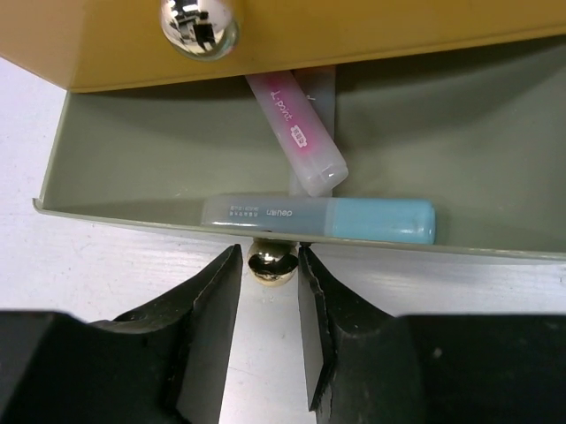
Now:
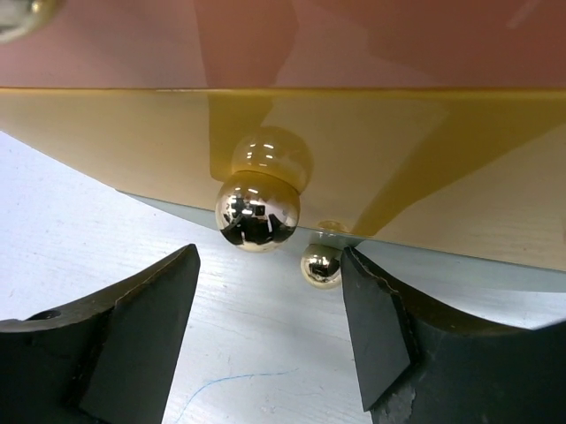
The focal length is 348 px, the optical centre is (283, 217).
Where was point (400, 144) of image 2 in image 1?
out of view
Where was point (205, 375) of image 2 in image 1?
hidden
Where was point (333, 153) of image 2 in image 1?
out of view
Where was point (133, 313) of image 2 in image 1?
on the gripper
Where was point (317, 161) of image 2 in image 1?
out of view
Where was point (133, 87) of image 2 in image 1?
out of view
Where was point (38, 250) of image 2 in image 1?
[14, 209]
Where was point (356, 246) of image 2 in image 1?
on the gripper
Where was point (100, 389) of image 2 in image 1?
on the gripper
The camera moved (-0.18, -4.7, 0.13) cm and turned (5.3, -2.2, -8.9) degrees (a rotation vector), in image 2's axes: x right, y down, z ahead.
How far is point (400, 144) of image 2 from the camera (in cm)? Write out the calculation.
Same point in image 1: out of view, so can't triangulate
Depth ≈ 6.8 cm
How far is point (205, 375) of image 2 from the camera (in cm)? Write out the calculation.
Same point in image 1: hidden, so can't triangulate
Depth ≈ 22.9 cm
